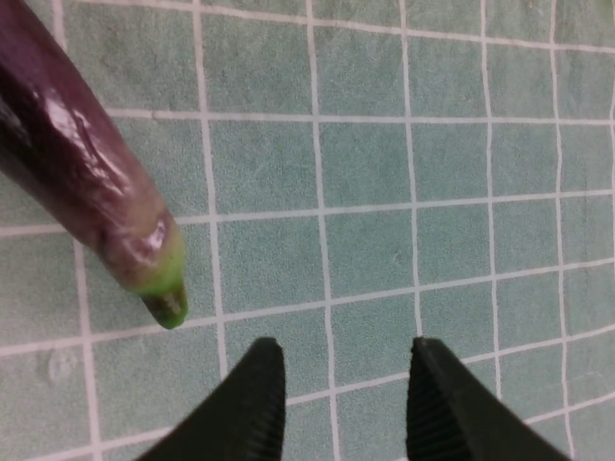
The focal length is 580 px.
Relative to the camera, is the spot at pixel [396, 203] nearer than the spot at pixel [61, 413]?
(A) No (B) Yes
(A)
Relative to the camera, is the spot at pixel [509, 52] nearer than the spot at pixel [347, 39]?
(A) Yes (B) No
(B)
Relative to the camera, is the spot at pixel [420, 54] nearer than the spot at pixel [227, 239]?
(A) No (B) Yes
(A)
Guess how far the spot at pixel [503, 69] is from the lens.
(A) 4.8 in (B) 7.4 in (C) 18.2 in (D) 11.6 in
(D)
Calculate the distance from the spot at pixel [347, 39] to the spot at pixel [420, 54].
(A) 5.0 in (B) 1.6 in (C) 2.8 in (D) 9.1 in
(B)
